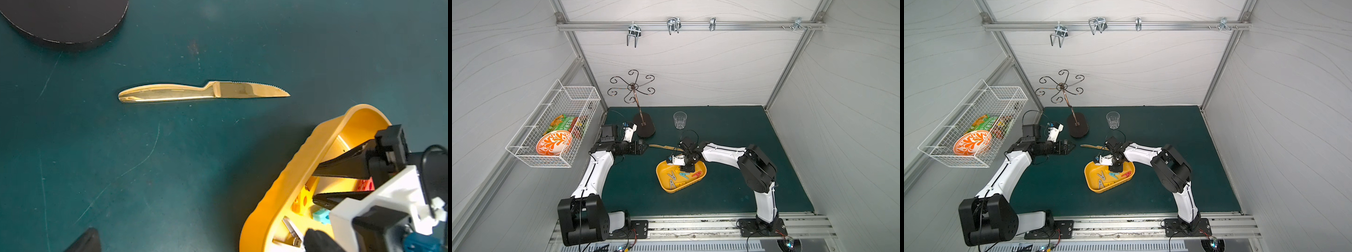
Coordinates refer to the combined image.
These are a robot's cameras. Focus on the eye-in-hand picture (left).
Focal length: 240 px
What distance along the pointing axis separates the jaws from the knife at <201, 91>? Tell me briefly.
The gripper's remaining advance to be level with the knife at <201, 91> is 19.6 cm.
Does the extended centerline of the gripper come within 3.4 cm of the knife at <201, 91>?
Yes
